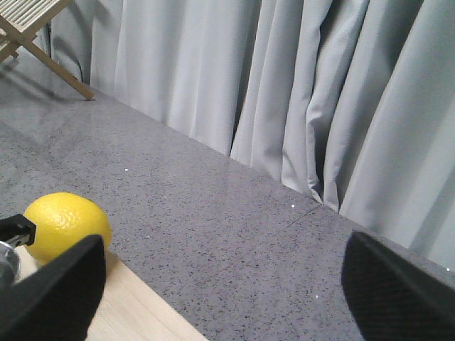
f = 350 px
[request] Please report the left/right offset of the yellow lemon at column 66, row 224 from the gripper.
A: left by 13.4 cm B: right by 13.4 cm
[reply] A
[request] Along the approach vector, what's the offset from the TCP to the yellow lemon at column 66, row 224?
A: 15.8 cm B: 27.0 cm
[reply] A
